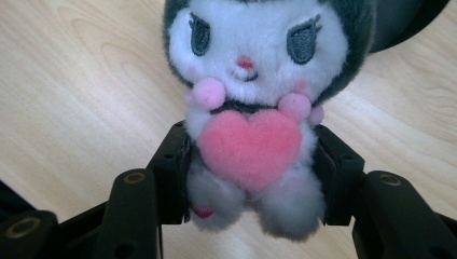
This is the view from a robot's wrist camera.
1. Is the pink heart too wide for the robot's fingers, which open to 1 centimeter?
Yep.
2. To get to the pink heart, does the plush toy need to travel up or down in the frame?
down
